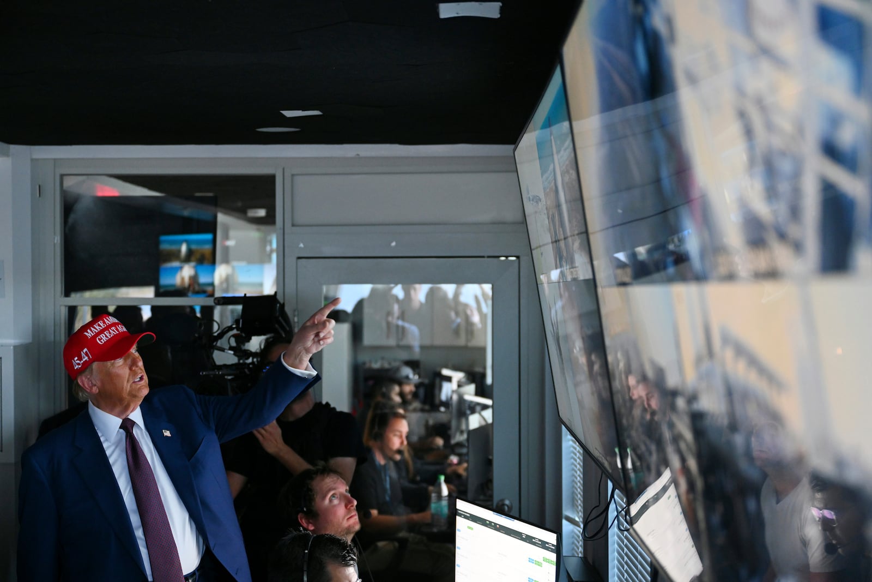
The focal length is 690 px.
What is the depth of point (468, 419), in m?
3.361
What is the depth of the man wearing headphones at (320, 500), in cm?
240.8
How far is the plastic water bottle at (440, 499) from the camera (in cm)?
336.7
